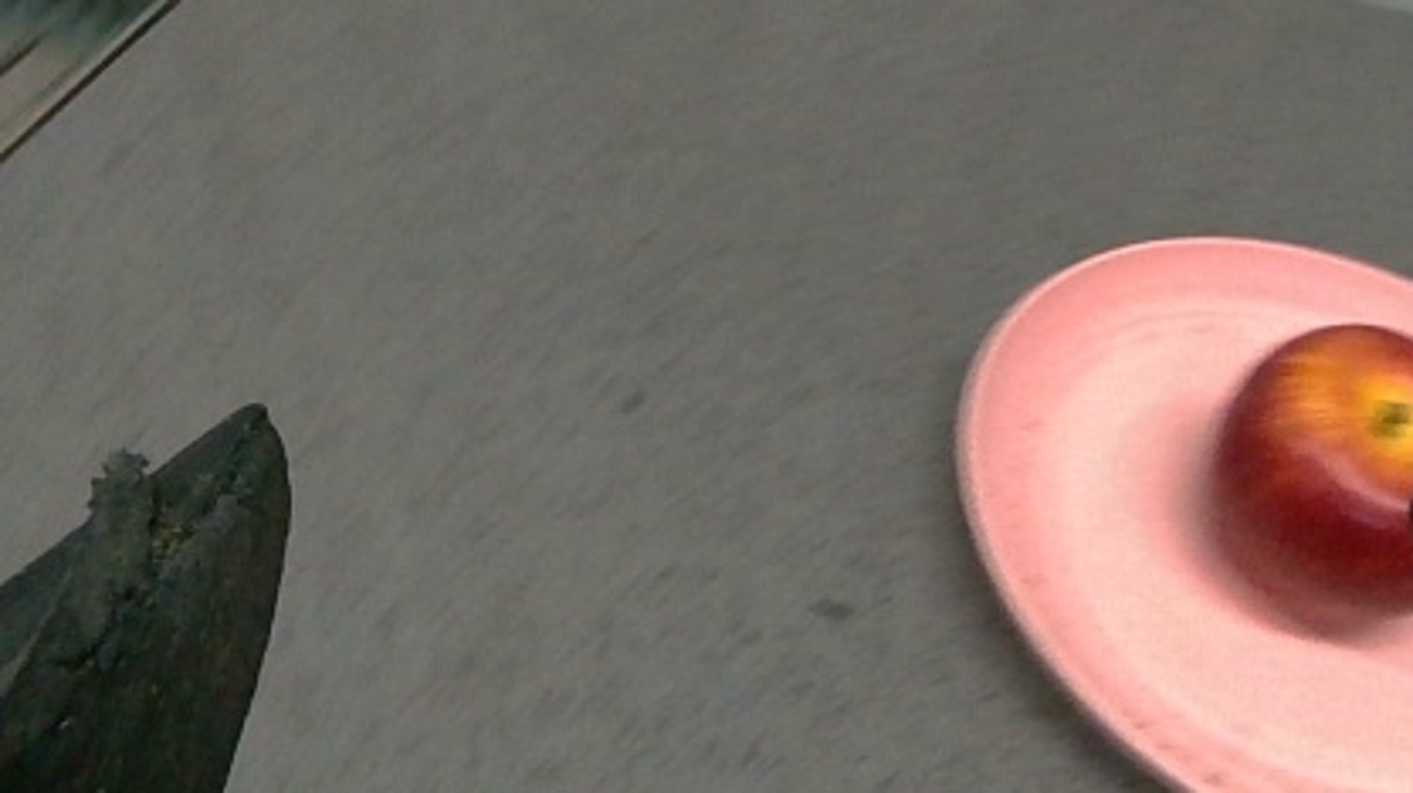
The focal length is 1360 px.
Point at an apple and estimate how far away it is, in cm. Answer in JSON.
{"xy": [1323, 438], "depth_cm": 36.6}
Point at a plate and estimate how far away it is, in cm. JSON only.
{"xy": [1106, 560], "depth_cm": 40.6}
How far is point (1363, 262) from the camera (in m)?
0.535
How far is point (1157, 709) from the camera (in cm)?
36.9
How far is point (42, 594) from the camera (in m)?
0.077
